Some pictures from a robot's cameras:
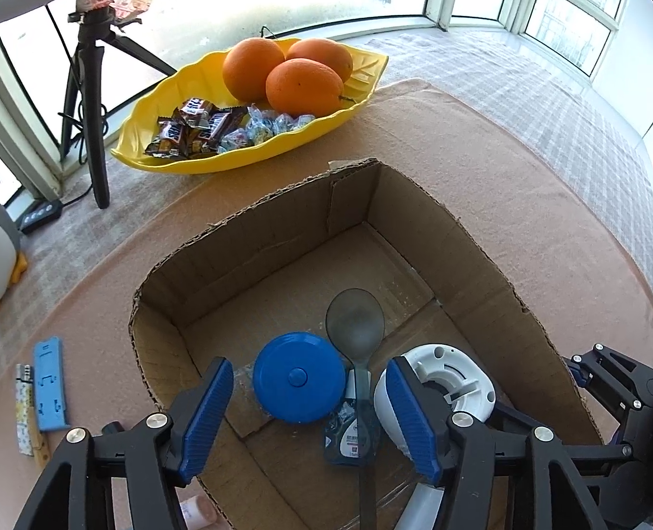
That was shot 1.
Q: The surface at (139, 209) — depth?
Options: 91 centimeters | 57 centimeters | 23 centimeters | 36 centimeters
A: 23 centimeters
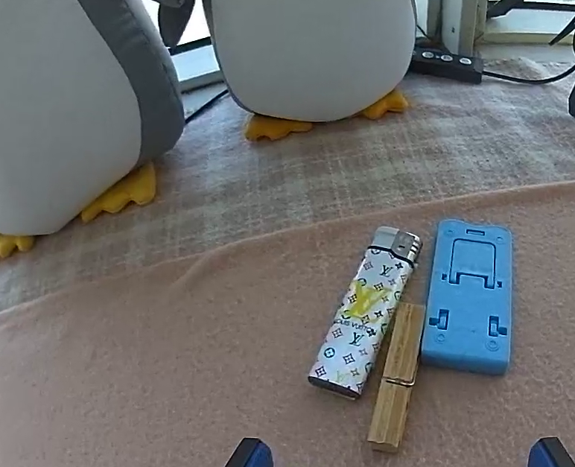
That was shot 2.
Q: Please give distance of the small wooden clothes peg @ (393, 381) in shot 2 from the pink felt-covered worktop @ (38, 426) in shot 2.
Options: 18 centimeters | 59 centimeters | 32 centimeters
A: 18 centimeters
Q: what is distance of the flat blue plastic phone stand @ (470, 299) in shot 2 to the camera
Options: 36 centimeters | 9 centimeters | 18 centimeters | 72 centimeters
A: 18 centimeters
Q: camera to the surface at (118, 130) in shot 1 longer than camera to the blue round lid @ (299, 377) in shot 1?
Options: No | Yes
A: Yes
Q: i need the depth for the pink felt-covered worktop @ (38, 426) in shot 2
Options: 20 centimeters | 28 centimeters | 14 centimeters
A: 20 centimeters
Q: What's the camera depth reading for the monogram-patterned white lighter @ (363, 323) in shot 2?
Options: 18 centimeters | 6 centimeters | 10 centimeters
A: 18 centimeters
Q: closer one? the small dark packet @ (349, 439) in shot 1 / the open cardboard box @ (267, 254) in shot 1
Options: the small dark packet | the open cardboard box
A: the small dark packet
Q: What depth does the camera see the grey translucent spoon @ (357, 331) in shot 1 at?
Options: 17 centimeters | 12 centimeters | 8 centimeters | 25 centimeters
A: 17 centimeters
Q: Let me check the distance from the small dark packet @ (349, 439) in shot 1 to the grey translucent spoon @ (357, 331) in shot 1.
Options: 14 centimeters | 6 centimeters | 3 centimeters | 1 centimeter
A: 6 centimeters
